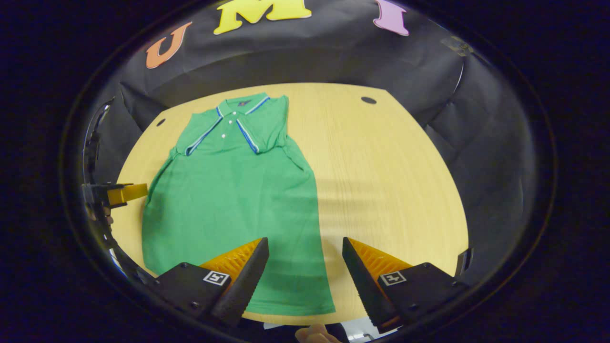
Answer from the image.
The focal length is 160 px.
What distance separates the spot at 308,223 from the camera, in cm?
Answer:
Approx. 20.8 centimetres
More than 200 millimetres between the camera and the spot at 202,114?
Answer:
Yes
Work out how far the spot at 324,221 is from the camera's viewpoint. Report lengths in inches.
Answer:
Approx. 8.3 inches
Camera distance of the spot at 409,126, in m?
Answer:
Approx. 0.347 metres
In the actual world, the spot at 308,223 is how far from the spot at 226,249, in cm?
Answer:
Approx. 13.4 centimetres
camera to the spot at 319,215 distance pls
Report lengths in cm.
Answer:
Approx. 21.6 centimetres
